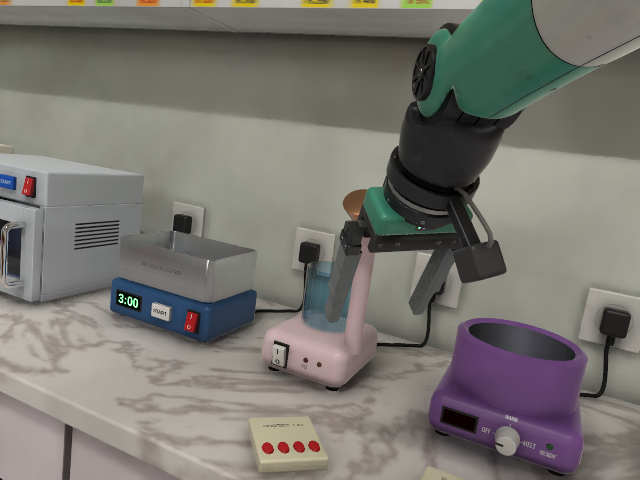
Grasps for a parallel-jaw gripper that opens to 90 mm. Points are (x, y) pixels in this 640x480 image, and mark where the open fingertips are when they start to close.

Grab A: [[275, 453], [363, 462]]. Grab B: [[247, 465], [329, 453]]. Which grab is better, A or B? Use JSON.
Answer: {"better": "B", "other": "finger_hits_object"}

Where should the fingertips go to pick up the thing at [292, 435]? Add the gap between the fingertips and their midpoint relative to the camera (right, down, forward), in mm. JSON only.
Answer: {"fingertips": [[242, 447], [326, 444]], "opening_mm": 90, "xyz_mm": [-36, 214, 522]}

